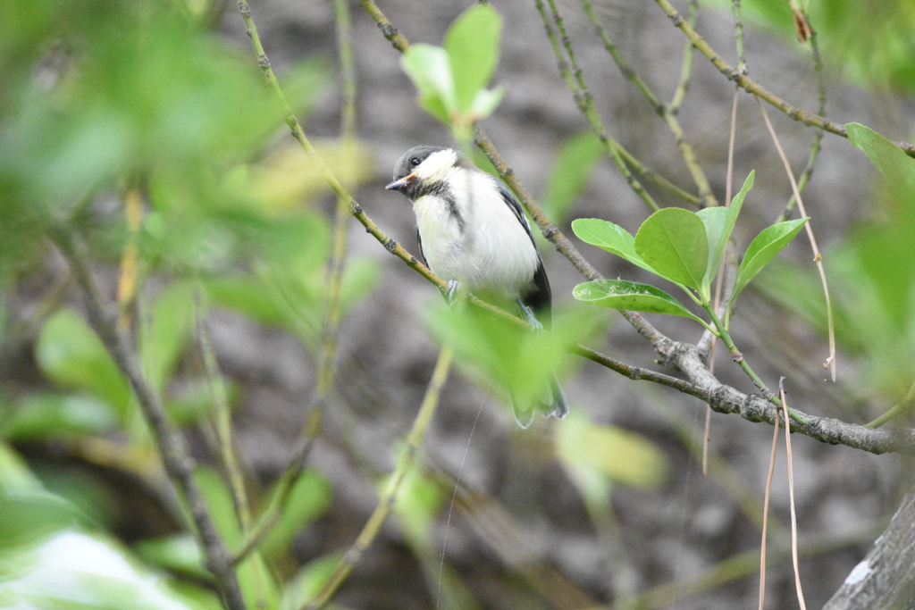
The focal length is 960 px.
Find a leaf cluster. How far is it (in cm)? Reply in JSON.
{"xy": [680, 256], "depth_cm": 38.6}
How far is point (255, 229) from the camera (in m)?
0.265
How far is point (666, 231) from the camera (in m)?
0.379
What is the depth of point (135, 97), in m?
0.248
